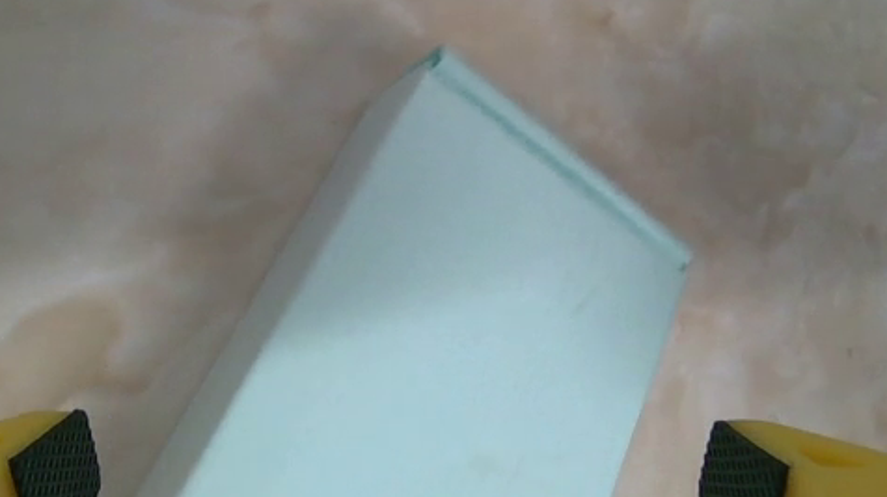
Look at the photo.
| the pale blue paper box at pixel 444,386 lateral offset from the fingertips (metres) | right by 0.01 |
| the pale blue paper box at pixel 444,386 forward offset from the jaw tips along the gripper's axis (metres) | 0.07 |
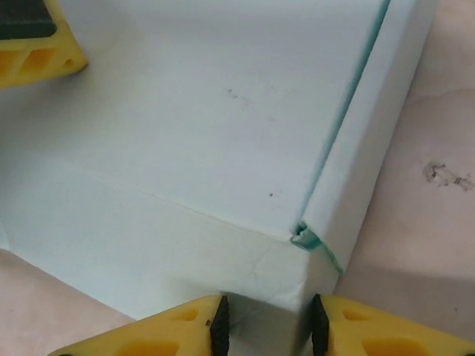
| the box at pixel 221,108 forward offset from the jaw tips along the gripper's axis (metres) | 0.03 |
